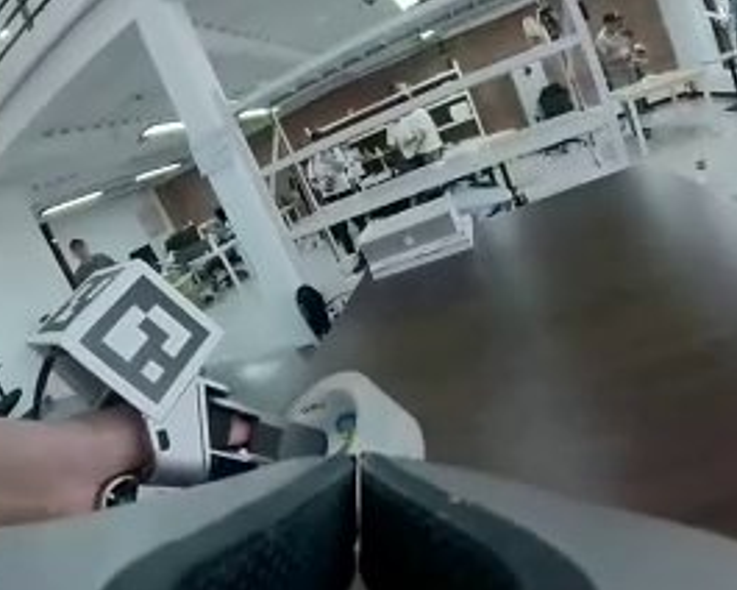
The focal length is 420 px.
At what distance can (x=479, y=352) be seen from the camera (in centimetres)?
58.8

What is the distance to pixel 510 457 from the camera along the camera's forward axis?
15.65 inches

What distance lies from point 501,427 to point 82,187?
5.960 m

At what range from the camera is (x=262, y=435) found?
0.834ft

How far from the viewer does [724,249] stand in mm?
509

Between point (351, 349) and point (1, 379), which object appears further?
point (1, 379)

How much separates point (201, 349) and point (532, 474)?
1.033ft

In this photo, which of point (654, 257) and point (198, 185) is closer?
point (654, 257)

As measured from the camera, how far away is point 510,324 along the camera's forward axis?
618mm

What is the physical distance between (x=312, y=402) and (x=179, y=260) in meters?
5.549

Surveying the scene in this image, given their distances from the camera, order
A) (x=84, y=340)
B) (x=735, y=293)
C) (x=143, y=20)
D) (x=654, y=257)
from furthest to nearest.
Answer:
(x=143, y=20) → (x=654, y=257) → (x=735, y=293) → (x=84, y=340)

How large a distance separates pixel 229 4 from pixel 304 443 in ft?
13.338

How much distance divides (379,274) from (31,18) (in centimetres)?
403.7

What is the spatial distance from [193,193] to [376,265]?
15.916ft

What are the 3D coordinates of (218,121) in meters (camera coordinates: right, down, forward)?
(-0.931, -1.069, 2.383)

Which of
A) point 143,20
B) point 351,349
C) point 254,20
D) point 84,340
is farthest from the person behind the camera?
point 254,20

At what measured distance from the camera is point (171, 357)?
0.682ft

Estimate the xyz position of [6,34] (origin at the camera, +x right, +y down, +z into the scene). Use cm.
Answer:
(-341.9, -239.0, 276.8)

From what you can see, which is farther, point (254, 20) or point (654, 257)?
point (254, 20)

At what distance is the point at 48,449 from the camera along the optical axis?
18.5 cm

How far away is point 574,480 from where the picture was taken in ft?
1.117

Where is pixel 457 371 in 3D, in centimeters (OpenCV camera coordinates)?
(12.2, 10.6, 57.1)

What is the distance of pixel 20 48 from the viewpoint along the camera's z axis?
7.913 feet
